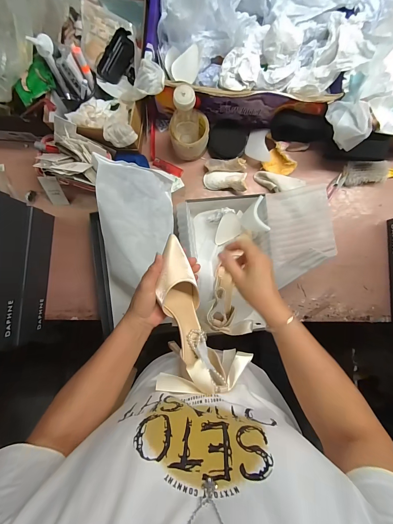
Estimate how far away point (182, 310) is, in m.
0.37
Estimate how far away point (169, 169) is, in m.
0.64
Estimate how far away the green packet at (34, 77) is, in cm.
52.2
